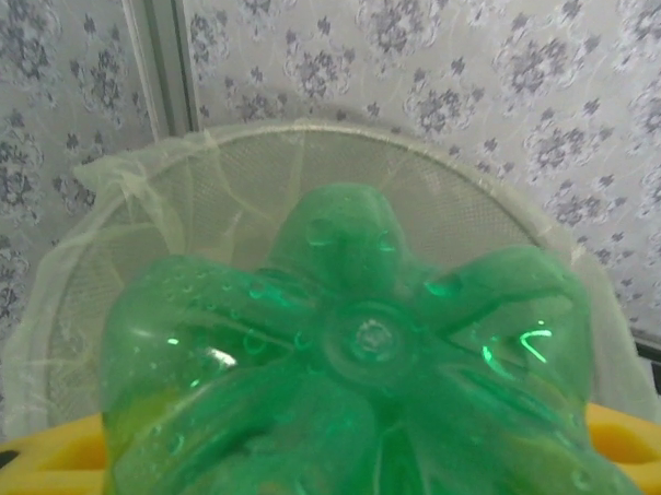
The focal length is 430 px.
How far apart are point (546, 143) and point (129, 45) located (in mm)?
379

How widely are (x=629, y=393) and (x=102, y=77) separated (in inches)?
16.04

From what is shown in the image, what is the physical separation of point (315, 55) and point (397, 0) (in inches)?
3.39

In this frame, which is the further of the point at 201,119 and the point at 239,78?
the point at 201,119

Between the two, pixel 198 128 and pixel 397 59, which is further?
pixel 198 128

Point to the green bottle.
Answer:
[357,333]

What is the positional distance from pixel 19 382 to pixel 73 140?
239 millimetres

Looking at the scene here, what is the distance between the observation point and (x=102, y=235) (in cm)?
20.5

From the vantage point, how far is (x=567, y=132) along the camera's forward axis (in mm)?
372

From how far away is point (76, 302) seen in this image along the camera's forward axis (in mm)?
192

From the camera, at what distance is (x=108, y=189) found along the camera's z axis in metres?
0.212

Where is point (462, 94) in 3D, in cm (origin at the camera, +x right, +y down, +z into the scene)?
(11.5, -13.4, 37.0)

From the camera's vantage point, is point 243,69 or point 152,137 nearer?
point 243,69

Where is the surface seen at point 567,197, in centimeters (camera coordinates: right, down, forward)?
(24.0, -5.1, 42.7)

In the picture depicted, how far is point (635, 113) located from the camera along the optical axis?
0.343 meters

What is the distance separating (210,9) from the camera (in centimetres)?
36.8

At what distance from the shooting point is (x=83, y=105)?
1.104 feet

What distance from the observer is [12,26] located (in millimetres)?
257
